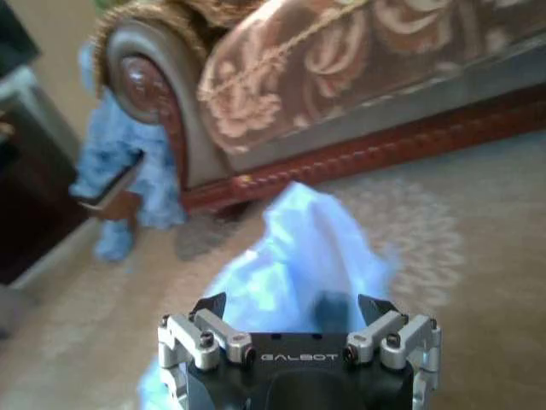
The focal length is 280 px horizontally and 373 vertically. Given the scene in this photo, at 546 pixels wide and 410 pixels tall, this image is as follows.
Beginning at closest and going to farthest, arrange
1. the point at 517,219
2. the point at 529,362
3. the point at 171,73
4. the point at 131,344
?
the point at 529,362 < the point at 517,219 < the point at 171,73 < the point at 131,344

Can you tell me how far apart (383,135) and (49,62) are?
85.32 inches

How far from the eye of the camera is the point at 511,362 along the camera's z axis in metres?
0.487

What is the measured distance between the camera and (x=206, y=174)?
38.24 inches

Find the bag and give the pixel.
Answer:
(298, 248)

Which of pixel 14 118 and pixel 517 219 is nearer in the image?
pixel 517 219

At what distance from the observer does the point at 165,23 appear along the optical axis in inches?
29.80

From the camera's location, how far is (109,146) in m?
1.345

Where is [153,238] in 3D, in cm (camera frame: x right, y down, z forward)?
(-56.2, 10.1, 127.7)

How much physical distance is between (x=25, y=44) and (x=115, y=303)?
1419 mm

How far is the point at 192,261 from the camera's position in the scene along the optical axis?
3.466 ft

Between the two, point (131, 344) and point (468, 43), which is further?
point (131, 344)

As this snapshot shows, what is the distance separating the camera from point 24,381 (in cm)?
105.3

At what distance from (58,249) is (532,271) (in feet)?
7.192

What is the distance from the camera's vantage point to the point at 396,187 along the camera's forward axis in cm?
83.4

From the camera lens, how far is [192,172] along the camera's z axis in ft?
3.221

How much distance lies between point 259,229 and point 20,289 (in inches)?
61.46

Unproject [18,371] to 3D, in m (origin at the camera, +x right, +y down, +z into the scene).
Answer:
(-1.038, 0.488, 1.114)
